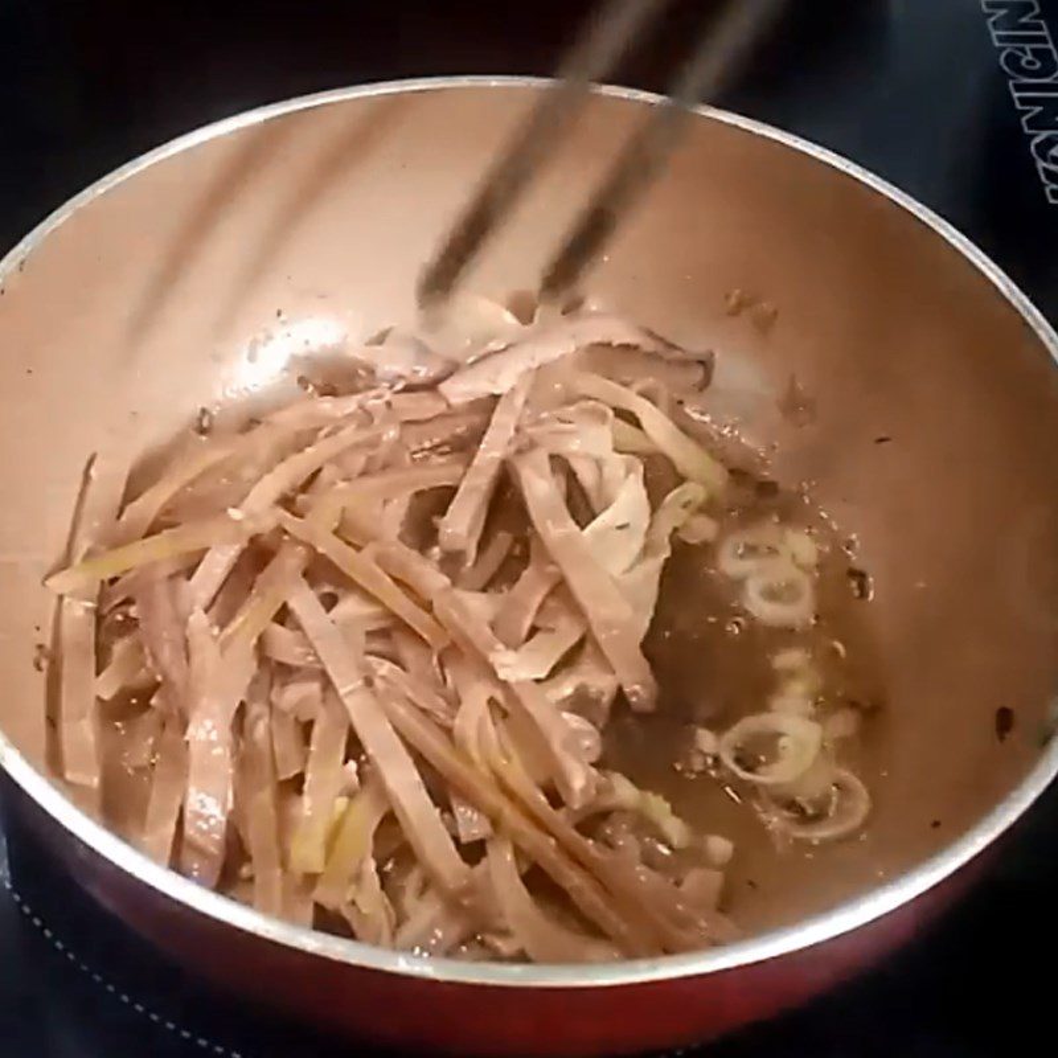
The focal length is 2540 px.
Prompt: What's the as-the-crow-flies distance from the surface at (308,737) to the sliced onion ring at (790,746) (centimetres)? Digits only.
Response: 9.9

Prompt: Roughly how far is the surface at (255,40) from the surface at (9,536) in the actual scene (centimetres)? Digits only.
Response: 16.4

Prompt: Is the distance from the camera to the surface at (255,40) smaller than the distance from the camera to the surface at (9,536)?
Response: No.

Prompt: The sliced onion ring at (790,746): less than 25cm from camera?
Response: No.

